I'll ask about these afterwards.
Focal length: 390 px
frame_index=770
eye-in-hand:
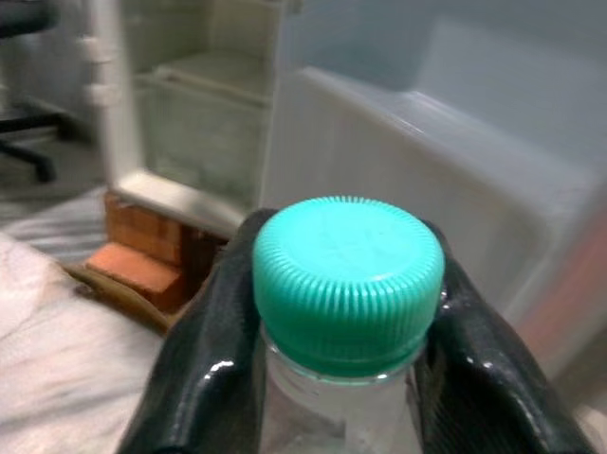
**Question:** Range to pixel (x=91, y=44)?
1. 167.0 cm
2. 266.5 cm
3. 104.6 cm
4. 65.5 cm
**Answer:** 4

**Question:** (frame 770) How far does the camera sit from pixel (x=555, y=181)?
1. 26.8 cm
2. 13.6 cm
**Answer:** 1

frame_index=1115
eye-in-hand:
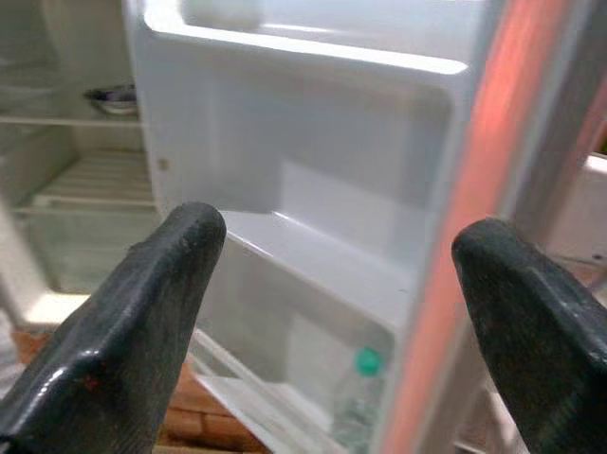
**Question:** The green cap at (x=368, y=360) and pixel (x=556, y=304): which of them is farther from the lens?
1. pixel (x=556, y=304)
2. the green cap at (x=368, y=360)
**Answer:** 2

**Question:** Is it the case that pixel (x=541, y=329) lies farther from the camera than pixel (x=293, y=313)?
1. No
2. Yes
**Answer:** 1

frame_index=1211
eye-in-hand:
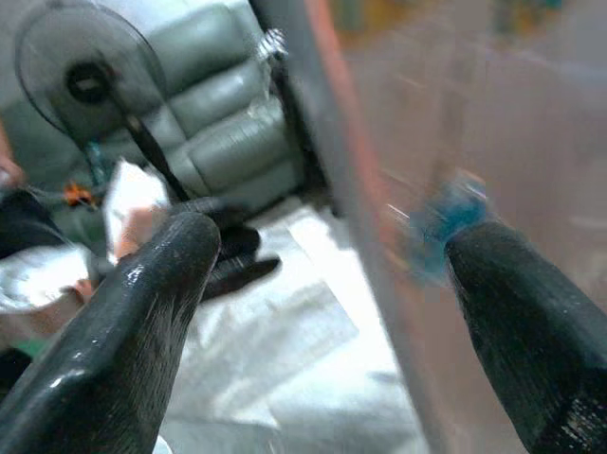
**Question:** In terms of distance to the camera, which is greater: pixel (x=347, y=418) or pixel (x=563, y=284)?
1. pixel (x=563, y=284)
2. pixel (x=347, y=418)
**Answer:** 2

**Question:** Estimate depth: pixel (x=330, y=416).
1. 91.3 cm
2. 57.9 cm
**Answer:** 1

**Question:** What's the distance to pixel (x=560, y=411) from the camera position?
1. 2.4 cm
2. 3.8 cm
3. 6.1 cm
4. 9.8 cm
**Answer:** 3

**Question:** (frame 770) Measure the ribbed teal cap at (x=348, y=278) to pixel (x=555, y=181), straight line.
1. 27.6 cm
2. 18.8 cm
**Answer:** 1

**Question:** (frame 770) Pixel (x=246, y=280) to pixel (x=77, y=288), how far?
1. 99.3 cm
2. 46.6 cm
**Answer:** 1

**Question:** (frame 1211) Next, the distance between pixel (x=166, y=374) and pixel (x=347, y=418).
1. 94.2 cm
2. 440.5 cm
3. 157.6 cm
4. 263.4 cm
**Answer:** 1

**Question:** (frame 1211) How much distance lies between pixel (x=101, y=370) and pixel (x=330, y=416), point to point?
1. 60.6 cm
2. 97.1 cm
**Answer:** 2

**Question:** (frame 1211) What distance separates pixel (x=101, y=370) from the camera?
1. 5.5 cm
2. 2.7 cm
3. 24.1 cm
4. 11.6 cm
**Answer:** 1

